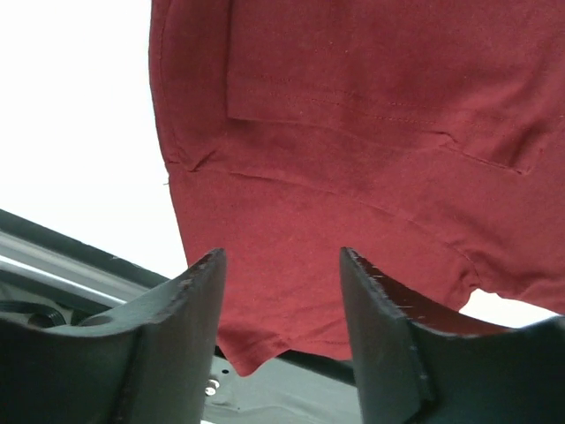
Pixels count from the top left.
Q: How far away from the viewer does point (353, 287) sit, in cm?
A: I'd estimate 12.1 centimetres.
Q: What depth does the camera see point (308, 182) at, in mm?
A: Roughly 198 millimetres.
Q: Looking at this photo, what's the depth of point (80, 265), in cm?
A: 23.7 centimetres.
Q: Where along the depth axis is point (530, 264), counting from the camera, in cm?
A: The depth is 23.6 centimetres.
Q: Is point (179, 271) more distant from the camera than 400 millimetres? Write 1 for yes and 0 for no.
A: 0
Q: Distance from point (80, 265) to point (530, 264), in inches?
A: 12.3 inches or so.
